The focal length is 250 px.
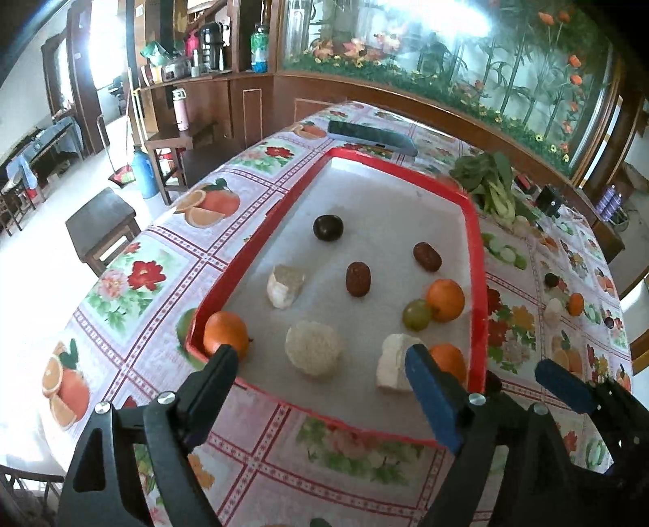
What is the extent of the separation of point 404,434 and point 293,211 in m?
0.226

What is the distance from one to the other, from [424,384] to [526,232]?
361 millimetres

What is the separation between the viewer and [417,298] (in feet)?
0.689

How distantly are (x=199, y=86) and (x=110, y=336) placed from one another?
147.0 centimetres

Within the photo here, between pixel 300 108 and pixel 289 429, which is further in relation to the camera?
pixel 300 108

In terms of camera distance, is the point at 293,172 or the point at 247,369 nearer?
the point at 247,369

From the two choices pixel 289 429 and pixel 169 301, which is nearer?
pixel 289 429

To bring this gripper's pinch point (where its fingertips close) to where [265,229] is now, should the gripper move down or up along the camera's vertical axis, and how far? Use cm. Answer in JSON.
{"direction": "up", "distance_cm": 7.8}

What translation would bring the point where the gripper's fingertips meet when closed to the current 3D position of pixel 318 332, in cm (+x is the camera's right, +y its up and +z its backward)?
(-0.1, 0.2, -2.2)

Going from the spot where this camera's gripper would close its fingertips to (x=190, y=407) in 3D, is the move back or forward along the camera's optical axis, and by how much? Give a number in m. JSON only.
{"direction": "back", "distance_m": 0.066}

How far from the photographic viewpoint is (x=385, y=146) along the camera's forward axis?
0.380 m

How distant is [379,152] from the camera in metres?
0.374

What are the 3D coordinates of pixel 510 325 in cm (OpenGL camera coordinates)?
(20.0, -4.9, -20.4)

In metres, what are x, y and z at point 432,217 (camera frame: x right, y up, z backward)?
(0.139, 0.077, -0.281)

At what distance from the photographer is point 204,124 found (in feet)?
3.577

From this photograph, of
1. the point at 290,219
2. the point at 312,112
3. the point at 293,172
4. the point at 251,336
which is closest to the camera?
the point at 251,336

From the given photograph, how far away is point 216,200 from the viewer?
24.9cm

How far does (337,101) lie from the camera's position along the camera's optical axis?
1039 mm

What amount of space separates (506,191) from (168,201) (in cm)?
166.3

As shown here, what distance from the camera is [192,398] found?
0.225ft

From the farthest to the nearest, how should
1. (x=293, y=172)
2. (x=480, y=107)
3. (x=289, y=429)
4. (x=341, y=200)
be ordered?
(x=480, y=107)
(x=293, y=172)
(x=341, y=200)
(x=289, y=429)

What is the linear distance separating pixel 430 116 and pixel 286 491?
134.6 cm

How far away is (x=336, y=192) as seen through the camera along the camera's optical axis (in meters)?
0.283

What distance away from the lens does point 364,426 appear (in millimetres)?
146

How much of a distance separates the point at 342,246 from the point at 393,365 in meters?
0.125

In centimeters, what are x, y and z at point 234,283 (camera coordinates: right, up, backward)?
(-6.8, -0.3, -18.7)

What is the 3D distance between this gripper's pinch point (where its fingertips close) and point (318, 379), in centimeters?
4.7
